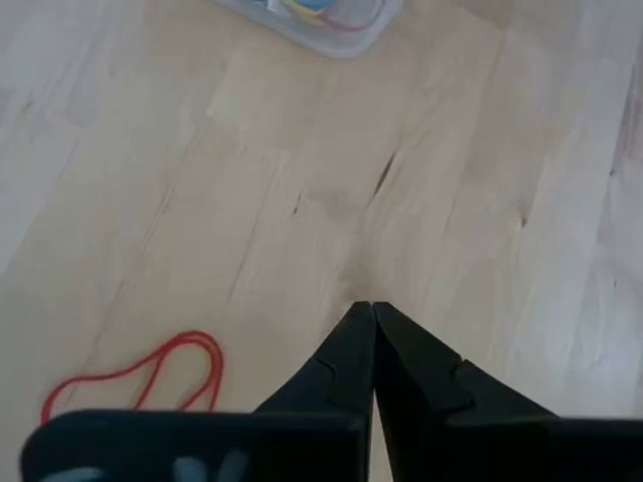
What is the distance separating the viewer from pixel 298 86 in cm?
23.2

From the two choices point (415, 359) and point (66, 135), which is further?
point (66, 135)

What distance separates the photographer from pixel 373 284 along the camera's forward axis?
223 mm

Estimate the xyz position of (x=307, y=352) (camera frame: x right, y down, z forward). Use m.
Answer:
(-0.007, 0.054, 0.209)

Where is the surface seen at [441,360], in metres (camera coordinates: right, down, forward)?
(0.020, 0.020, 0.073)

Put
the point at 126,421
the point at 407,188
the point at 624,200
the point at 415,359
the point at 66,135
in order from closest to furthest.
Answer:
the point at 126,421
the point at 415,359
the point at 66,135
the point at 407,188
the point at 624,200

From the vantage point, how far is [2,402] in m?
0.18

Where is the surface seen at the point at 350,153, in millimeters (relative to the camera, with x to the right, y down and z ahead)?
(15, -47, 233)

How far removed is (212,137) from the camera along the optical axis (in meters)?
0.22

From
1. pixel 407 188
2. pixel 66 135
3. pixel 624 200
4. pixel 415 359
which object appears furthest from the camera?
pixel 624 200

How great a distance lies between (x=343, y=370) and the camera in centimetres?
6.9

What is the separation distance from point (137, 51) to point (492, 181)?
0.665 ft

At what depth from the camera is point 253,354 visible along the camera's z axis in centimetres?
20.3

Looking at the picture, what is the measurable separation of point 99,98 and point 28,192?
5.5 centimetres

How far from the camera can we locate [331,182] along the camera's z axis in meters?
0.23

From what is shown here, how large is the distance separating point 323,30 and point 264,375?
7.31 inches

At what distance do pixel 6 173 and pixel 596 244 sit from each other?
0.32m

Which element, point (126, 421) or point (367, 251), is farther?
point (367, 251)

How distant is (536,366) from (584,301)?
51 millimetres

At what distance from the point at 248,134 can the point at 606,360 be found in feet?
0.78

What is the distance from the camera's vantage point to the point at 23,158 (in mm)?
194

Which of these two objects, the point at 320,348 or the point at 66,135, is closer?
the point at 320,348

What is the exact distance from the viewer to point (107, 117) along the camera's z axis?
20.6 centimetres
